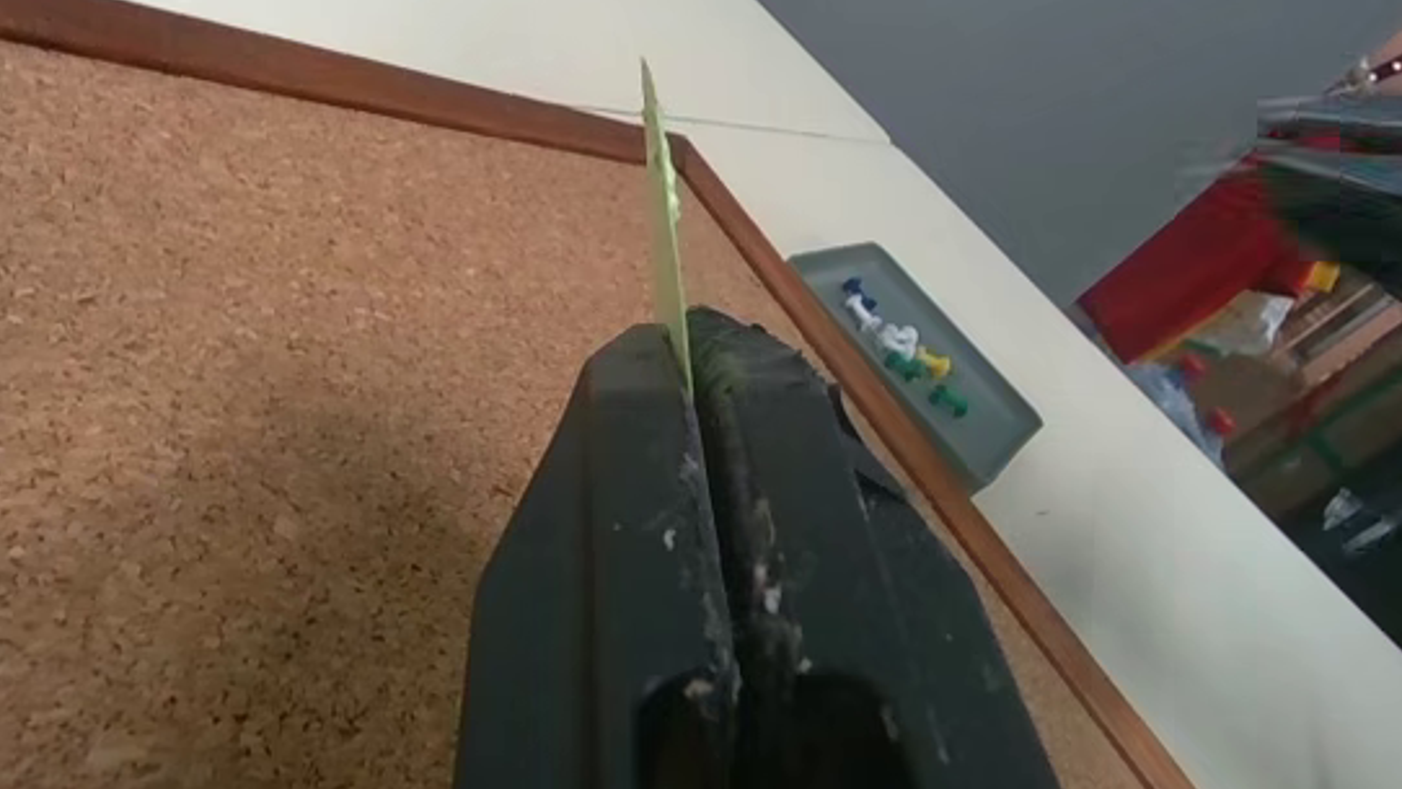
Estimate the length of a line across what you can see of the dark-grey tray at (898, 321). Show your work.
True size ≈ 9.6 cm
Endpoints: (837, 245), (1009, 459)
Size in the image = √((1009 − 837)² + (459 − 245)²) = 275 px
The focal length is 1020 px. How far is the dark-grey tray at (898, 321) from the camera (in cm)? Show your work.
Depth = focal length × true size ÷ size in the image = 1020 × 9.6 ÷ 275 = 35.6 cm
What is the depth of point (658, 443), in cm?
6.8
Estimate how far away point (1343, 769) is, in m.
0.340
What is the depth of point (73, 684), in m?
0.105
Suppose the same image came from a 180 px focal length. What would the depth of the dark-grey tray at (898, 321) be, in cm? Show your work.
Depth = focal length × true size ÷ size in the image = 180 × 9.6 ÷ 275 = 6.3 cm
